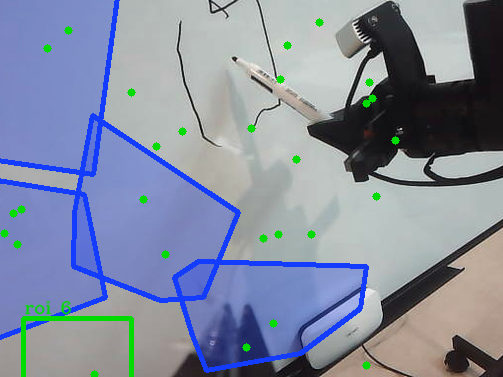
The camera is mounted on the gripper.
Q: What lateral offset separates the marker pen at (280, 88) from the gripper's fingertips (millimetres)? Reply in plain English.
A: Best guess: 8 millimetres to the right.
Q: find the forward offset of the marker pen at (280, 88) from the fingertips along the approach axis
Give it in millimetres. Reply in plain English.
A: Estimated 347 millimetres.
